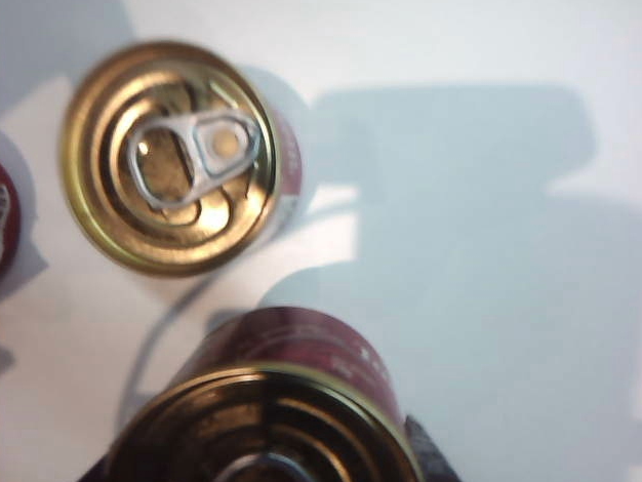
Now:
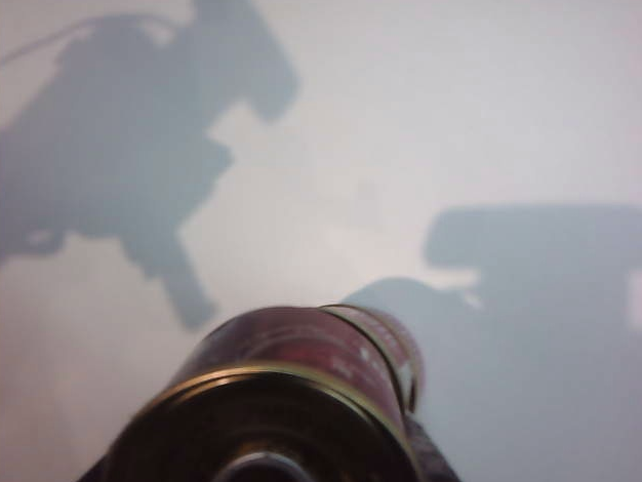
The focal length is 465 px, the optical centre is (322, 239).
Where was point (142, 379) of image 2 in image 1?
out of view
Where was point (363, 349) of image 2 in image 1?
on the gripper
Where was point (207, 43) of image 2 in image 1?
out of view
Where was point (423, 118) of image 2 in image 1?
out of view
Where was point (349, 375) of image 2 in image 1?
on the gripper
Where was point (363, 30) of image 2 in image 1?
out of view
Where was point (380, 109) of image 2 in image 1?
out of view
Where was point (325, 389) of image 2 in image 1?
moved
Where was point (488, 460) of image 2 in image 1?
[381, 275]
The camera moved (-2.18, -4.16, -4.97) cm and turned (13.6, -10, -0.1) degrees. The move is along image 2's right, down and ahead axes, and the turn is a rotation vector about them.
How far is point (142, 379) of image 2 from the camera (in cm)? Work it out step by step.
Match in image 1: out of view, so can't triangulate
Estimated depth ≈ 23.0 cm
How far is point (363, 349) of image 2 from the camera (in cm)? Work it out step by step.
Match in image 1: it moves with the camera, so can't triangulate
Estimated depth ≈ 9.1 cm
